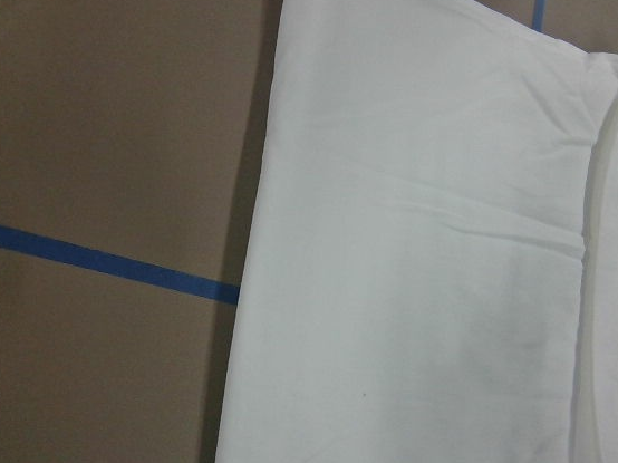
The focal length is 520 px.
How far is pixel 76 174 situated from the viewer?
0.255 meters

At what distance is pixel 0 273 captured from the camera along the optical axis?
23.5 centimetres

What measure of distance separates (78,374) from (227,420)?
7.5 cm

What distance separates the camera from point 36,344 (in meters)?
0.236

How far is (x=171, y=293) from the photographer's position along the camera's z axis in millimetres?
264

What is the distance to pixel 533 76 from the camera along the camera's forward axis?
1.275 ft

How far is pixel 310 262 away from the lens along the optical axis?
11.58 inches

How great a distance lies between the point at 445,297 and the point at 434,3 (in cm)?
20.1

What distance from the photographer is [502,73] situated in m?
0.378

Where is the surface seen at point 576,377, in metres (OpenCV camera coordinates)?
(0.187, 0.103, 0.363)

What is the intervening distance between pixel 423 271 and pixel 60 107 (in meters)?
0.224

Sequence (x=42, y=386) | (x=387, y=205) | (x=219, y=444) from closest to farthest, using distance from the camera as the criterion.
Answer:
(x=42, y=386), (x=219, y=444), (x=387, y=205)

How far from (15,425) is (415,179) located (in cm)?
25.6

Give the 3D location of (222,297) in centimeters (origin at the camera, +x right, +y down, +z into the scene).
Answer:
(-4.6, 3.5, 27.4)

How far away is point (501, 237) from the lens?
1.165 feet

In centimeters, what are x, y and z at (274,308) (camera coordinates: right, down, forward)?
(-1.8, 4.2, 28.0)

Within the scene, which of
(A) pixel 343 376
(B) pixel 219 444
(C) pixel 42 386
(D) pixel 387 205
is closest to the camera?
(C) pixel 42 386

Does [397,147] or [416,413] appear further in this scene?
[397,147]

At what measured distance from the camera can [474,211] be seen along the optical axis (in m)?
0.349

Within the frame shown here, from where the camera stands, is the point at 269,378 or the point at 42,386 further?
the point at 269,378

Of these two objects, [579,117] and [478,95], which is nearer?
[478,95]

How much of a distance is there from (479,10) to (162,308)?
30.3cm

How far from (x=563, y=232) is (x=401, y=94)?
0.160 metres
